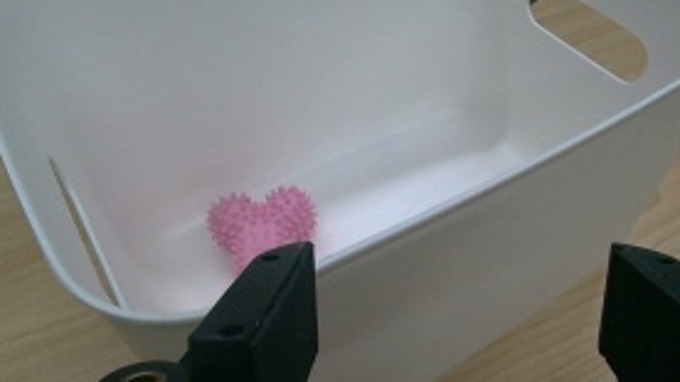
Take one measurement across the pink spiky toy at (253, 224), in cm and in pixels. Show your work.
Physical span ≈ 5.4 cm
Edges: (215, 243), (308, 198)
Apparent span = √((308 − 215)² + (243 − 198)²) = 103 px
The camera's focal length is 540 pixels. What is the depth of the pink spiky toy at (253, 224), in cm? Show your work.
Distance = focal length × physical span / apparent span = 540 × 5.4 / 103 = 28.3 cm
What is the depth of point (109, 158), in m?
0.25
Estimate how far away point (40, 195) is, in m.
0.15
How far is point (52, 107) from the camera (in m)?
0.22
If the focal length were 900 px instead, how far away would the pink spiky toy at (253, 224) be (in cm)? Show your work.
Distance = focal length × physical span / apparent span = 900 × 5.4 / 103 = 47.2 cm
